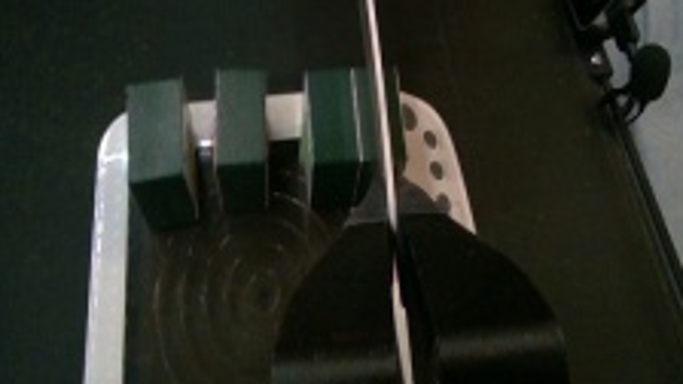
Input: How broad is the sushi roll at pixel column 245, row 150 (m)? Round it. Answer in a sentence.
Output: The estimated width of the sushi roll at pixel column 245, row 150 is 0.02 m.
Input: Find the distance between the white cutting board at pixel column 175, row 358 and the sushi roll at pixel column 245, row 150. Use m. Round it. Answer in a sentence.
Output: The segment joining the white cutting board at pixel column 175, row 358 and the sushi roll at pixel column 245, row 150 has a length of 0.07 m.
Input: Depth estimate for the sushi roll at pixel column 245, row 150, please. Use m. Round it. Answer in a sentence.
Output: The sushi roll at pixel column 245, row 150 sits 0.20 m from the camera.
